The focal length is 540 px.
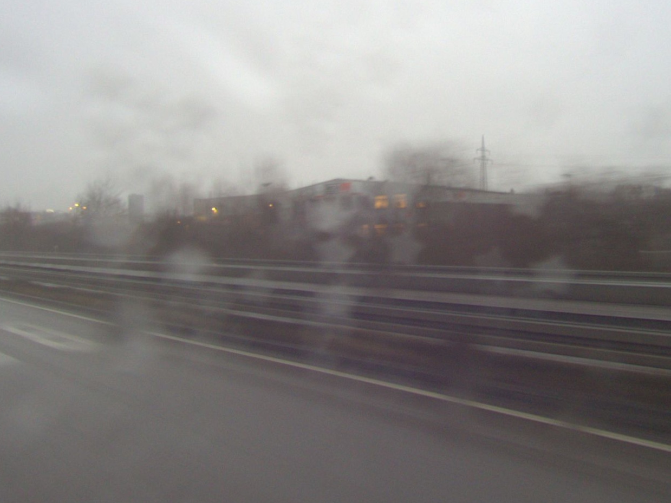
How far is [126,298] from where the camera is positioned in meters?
13.1

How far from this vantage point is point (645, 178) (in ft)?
73.0

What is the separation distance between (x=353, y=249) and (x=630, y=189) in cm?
1265

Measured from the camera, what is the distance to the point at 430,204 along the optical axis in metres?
28.3

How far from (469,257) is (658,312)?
1797cm

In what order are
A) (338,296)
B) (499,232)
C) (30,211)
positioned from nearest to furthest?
1. (338,296)
2. (499,232)
3. (30,211)

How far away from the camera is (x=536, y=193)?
21791 millimetres

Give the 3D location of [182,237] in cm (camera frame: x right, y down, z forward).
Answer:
(-1189, -105, 4315)

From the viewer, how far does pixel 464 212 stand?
88.0 feet

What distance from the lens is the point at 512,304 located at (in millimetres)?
6403

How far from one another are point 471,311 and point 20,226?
259 feet

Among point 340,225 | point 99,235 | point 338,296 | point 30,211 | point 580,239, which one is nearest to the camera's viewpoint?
point 338,296

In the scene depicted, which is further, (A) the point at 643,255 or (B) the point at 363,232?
(B) the point at 363,232

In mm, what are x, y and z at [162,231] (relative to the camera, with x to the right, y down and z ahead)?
(-13705, -1582, 43833)

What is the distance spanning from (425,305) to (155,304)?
8069 millimetres

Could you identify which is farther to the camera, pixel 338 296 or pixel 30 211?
pixel 30 211

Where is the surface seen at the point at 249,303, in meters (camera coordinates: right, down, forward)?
(-1.43, 0.84, 9.16)

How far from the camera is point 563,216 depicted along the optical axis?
19.5m

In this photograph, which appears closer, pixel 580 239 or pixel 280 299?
pixel 280 299

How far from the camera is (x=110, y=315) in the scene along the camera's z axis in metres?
12.2

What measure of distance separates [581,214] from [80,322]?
1635 cm

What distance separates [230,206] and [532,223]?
23.2 meters

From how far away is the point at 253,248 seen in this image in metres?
34.9
